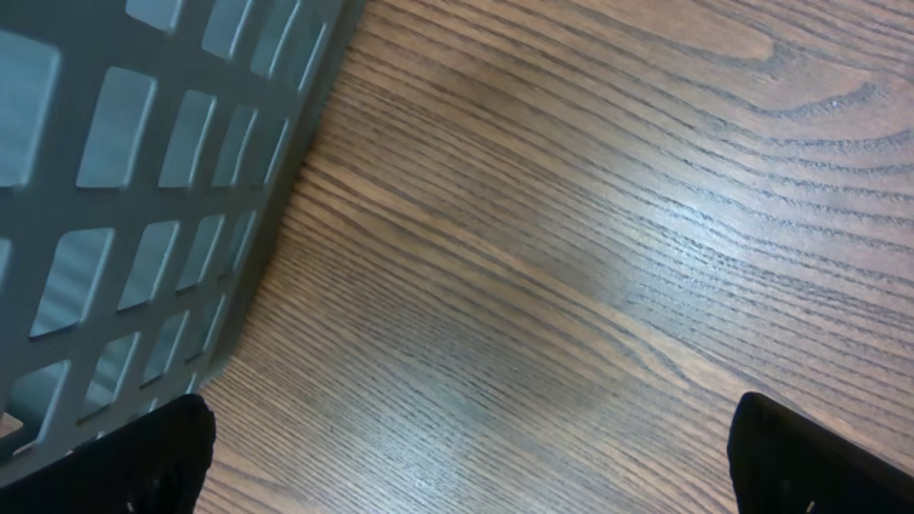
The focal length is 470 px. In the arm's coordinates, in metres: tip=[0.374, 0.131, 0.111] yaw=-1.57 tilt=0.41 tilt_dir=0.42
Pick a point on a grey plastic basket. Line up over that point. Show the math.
Grey plastic basket: at (163, 92)
Going straight down, the gripper lands at: (502, 312)
Gap right in the picture: about -0.072 m
Gap up in the picture: about 0.071 m
Picture right, in the arm's axes = (cos(yaw), sin(yaw)) = (cos(-1.57), sin(-1.57)) = (0.001, -1.000)
Picture up, in the arm's axes = (-sin(yaw), cos(yaw)) = (1.000, 0.001)
Move = gap right * picture right + gap up * picture up = -0.072 * (0.001, -1.000) + 0.071 * (1.000, 0.001) = (0.071, 0.072) m
Target = tip + move = (0.374, 0.131) + (0.071, 0.072) = (0.445, 0.203) m
Distance to move = sqrt(0.071^2 + 0.072^2) = 0.101 m
Lined up before the move (within 0.02 m)? 0.101 >= 0.02, so no
